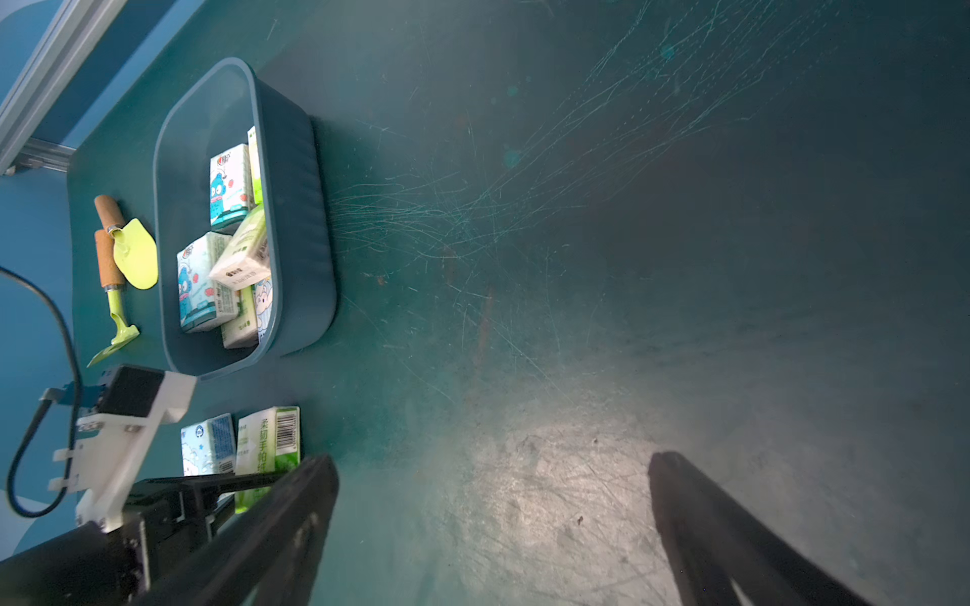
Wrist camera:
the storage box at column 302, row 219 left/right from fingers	Left: 15.5 cm.
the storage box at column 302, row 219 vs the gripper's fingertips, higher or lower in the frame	Higher.
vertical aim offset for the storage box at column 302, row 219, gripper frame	Up: 0.9 cm.
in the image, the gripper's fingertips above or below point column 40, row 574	Above.
